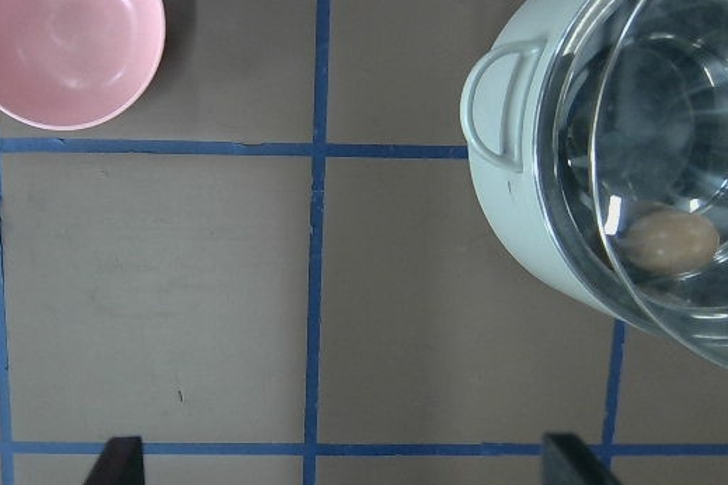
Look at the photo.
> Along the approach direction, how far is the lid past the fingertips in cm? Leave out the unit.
29.8
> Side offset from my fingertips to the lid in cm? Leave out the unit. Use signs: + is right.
24.7
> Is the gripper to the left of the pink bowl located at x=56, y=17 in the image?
Nope.
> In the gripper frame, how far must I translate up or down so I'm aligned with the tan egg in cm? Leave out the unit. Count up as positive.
1.3
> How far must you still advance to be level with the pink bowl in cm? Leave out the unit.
31.4
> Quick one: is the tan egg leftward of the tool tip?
Nope.
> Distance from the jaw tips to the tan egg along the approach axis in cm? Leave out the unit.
26.5
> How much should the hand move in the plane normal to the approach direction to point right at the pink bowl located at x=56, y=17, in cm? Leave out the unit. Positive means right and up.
(-17.5, 16.5)
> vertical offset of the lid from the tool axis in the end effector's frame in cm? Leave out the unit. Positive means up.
9.4
